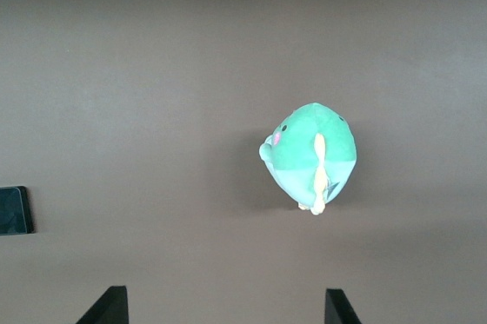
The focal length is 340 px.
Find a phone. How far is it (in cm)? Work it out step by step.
Position in the image: (8, 209)
Opposite edges: (3, 188), (11, 234)
Size in the image = √((11 − 3)² + (234 − 188)²) = 47 px
Actual size ≈ 8.2 cm
Distance = focal length × actual size / size in the image = 340 × 8.2 / 47 = 59.3 cm
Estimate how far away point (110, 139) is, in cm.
57.1
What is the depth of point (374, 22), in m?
0.533
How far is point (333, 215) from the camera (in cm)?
57.1
